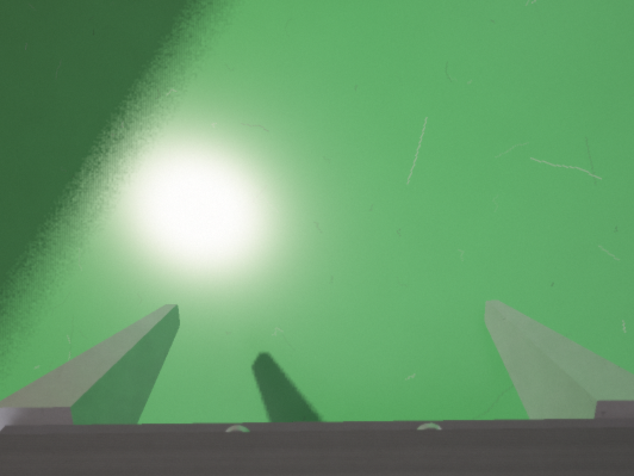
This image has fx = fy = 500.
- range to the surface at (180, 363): 19.3 cm
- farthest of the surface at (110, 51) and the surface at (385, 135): The surface at (110, 51)
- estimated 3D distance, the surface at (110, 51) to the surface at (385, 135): 14.2 cm
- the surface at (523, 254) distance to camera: 17.3 cm
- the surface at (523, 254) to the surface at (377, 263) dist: 5.1 cm
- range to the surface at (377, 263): 18.4 cm
